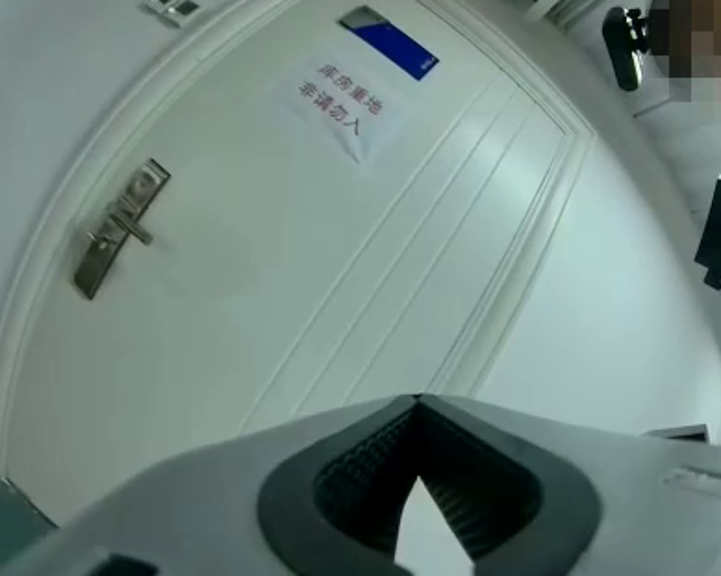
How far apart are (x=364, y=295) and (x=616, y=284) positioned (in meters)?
0.901

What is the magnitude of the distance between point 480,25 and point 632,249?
103.8cm

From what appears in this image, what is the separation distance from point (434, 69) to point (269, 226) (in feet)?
2.141

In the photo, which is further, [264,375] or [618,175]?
[618,175]

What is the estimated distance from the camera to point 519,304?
66.5 centimetres

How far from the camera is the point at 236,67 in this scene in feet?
1.828

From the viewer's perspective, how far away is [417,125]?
647 millimetres

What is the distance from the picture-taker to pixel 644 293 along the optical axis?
784mm

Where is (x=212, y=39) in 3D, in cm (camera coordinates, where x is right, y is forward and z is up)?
(-40.5, 53.1, 61.2)

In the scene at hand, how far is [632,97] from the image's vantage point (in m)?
0.789

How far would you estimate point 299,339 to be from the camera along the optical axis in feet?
1.899

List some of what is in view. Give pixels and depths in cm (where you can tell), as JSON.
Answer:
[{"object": "white door", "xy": [367, 276], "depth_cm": 61.3}, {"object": "door lock", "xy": [121, 232]}]

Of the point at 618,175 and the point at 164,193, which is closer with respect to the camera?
the point at 164,193

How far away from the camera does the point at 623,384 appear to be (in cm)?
74.3

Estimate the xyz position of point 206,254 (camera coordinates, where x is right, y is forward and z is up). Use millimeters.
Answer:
(-321, 558, 65)

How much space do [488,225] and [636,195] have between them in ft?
2.840

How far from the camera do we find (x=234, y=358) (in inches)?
21.86
